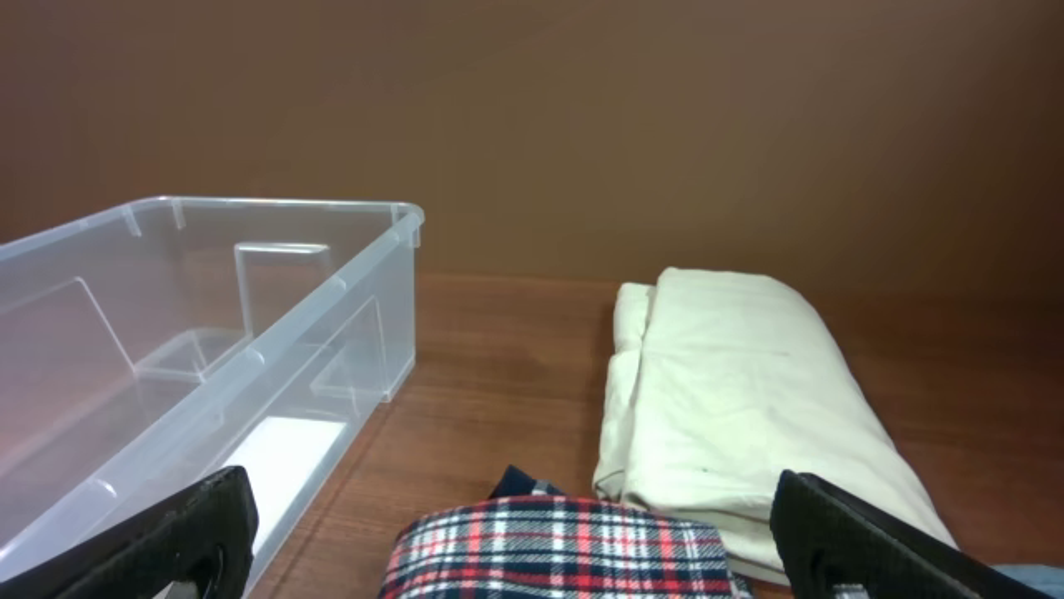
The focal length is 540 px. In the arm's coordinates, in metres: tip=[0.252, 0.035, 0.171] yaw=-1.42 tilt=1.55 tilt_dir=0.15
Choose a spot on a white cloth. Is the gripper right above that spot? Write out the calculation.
White cloth: pixel (737, 405)
Spot straight below the gripper: below the image
Offset right in the image ≈ 0.135 m
Offset up in the image ≈ 0.216 m
Image right, in the arm's axes = (cos(yaw), sin(yaw)) = (cos(-1.42), sin(-1.42)) = (0.150, -0.989)
Image up, in the arm's axes = (-sin(yaw), cos(yaw)) = (0.989, 0.150)
Move = offset right × image right + offset up × image up = 0.135 × (0.150, -0.989) + 0.216 × (0.989, 0.150) = (0.234, -0.101) m
Target = tip + move = (0.252, 0.035) + (0.234, -0.101) = (0.486, -0.066) m
Length of the move = √(0.234² + (-0.101)²) = 0.255 m
Lined up (within 0.02 m)? 0.255 ≥ 0.02, so no
